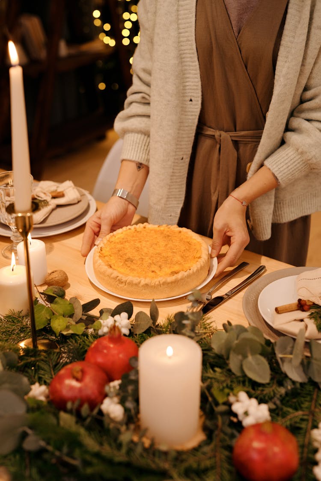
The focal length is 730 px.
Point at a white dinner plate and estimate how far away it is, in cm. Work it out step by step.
Pixel: (99, 285)
Edges: (88, 277), (209, 281)
Size in the image = sqrt((209 - 88)**2 + (281 - 277)**2) = 121 px
Real size ~ 24.6 cm
Distance from the camera = focal length * real size / size in the image = 730 * 24.6 / 121 = 148.4 cm
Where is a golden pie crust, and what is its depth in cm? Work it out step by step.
Pixel: (151, 261)
Edges: (93, 262), (209, 260)
Size in the image = sqrt((209 - 93)**2 + (262 - 260)**2) = 116 px
Real size ~ 23.1 cm
Distance from the camera = focal length * real size / size in the image = 730 * 23.1 / 116 = 145.4 cm
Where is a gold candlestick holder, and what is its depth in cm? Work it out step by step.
Pixel: (24, 232)
Edges: (22, 212), (39, 349)
Size in the image = sqrt((39 - 22)**2 + (349 - 212)**2) = 138 px
Real size ~ 21.5 cm
Distance from the camera = focal length * real size / size in the image = 730 * 21.5 / 138 = 113.7 cm
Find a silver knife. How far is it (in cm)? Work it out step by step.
Pixel: (232, 291)
Edges: (202, 312), (265, 267)
Size in the image = sqrt((265 - 202)**2 + (312 - 267)**2) = 77 px
Real size ~ 14.8 cm
Distance from the camera = focal length * real size / size in the image = 730 * 14.8 / 77 = 140.3 cm
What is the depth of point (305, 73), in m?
1.58
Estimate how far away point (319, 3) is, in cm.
153.7
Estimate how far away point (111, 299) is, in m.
1.41
